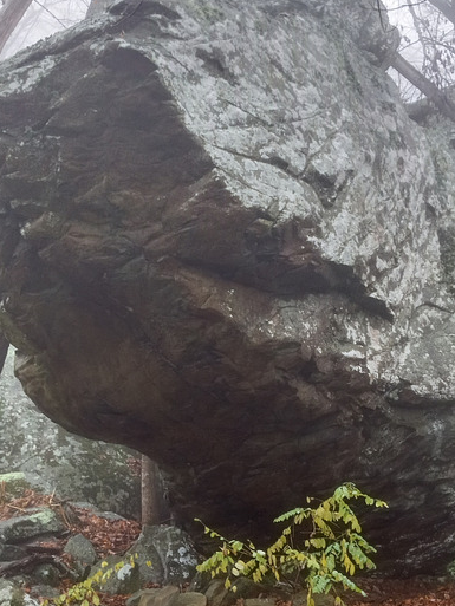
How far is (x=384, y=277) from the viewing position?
22.0 feet

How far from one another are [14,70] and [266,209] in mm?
2679

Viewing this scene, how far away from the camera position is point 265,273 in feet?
19.3

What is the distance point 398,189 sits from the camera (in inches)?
291

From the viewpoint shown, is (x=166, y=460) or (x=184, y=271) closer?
(x=184, y=271)

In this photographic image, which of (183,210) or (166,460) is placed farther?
(166,460)

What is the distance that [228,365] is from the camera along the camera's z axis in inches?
229

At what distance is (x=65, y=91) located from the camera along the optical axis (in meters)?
5.57

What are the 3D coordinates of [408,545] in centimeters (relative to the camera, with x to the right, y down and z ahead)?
(216, 289, 716)

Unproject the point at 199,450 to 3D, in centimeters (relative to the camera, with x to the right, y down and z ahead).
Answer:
(-31, 164, 668)

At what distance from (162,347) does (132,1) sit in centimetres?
318

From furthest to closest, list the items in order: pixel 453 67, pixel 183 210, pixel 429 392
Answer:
pixel 453 67, pixel 429 392, pixel 183 210

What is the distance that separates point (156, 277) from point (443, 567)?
5.08 metres

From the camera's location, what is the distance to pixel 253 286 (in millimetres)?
5951

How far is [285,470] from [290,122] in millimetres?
3729

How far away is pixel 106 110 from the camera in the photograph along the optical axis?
5.52 metres

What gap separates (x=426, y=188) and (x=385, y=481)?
12.2 ft

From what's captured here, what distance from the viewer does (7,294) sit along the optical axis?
6054 mm

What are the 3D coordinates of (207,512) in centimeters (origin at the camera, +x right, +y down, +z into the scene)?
(-24, 255, 731)

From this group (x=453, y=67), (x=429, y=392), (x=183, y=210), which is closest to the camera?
(x=183, y=210)

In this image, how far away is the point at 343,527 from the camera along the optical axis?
6.85 m

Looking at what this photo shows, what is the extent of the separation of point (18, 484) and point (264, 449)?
5.43m

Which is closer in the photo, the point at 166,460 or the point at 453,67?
the point at 166,460
